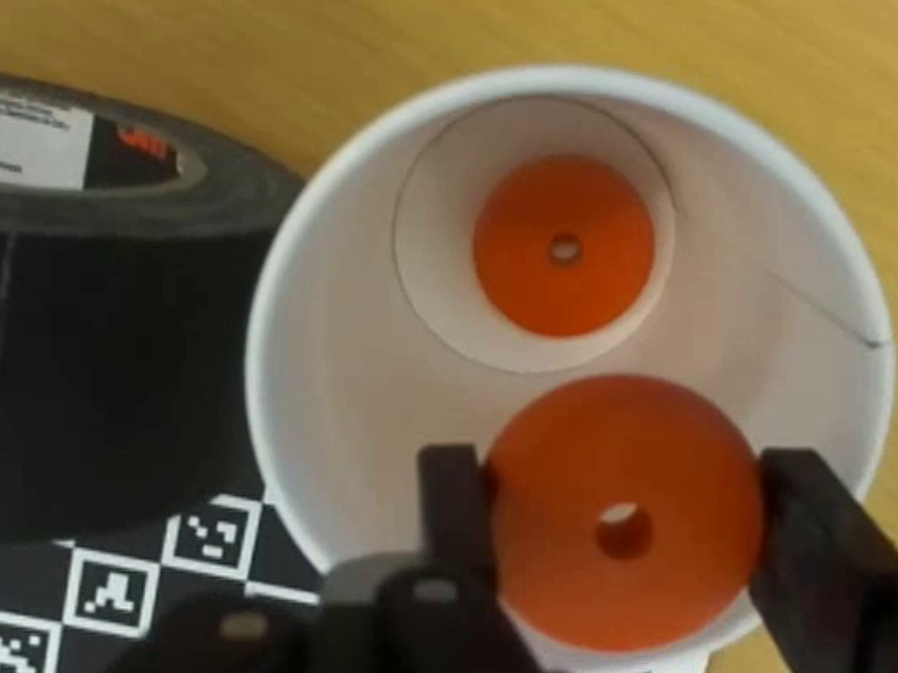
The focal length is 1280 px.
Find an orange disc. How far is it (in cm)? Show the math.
Position in the image: (561, 231)
Endpoints: (499, 310), (627, 182)
Span in pixels = √((627 - 499)² + (310 - 182)²) = 181 px
Physical span ≈ 3.8 cm
Distance from the camera = focal length · physical span / span in pixels = 1280 · 3.8 / 181 = 26.9 cm
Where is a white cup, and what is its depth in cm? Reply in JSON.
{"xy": [390, 362], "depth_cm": 25.0}
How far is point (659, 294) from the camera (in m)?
0.269
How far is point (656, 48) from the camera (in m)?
0.264
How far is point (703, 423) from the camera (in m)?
0.165
